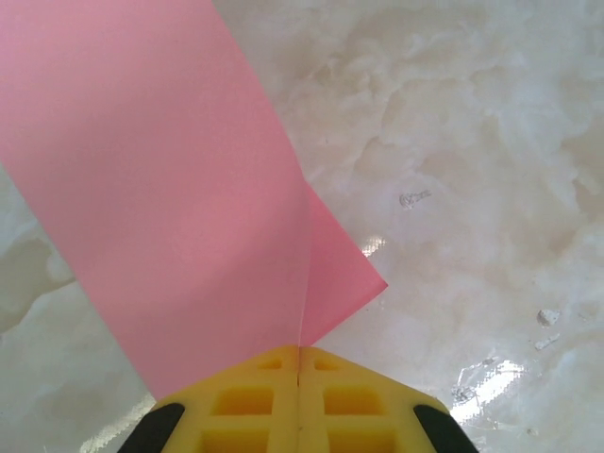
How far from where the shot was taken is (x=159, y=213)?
147mm

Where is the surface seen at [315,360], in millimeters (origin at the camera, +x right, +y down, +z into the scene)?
(4, 29, 82)

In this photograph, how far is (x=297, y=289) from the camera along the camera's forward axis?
5.69 inches

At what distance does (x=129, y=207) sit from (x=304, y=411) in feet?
0.379

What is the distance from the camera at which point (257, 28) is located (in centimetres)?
16.9

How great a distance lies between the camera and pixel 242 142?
0.155m

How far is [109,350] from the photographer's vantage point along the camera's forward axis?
0.140m

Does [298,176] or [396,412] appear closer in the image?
[396,412]

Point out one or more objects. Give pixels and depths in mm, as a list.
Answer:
- paper (170, 189): 149 mm

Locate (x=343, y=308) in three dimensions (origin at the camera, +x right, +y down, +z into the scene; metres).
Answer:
(0.018, 0.030, 0.144)

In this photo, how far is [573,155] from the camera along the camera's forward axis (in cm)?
16.2

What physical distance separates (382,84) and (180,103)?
89 millimetres

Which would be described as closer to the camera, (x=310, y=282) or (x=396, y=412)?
(x=396, y=412)

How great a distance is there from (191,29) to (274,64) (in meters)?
0.039

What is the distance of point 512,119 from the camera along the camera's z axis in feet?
0.540

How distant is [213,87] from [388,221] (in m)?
0.093

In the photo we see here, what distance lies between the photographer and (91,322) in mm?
142
